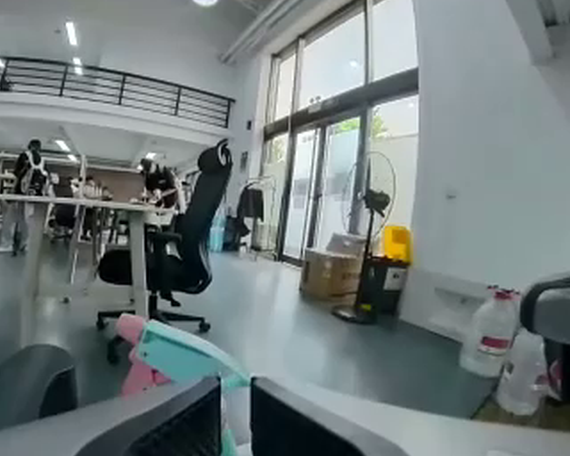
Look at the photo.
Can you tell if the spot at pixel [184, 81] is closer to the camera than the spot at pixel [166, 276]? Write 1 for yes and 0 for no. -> 0
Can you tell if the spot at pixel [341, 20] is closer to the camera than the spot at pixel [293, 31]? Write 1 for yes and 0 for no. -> 1
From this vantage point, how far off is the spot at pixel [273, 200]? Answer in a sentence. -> It's roughly 5.18 m from the lens.
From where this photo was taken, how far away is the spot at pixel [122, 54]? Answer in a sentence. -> I'd say 4.61 m.
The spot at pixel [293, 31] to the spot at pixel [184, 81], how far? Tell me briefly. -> Best guess: 2.54 m.
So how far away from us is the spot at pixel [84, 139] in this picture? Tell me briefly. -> Roughly 4.93 m from the viewpoint.
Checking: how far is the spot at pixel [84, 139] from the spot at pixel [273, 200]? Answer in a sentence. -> It's about 4.47 m.
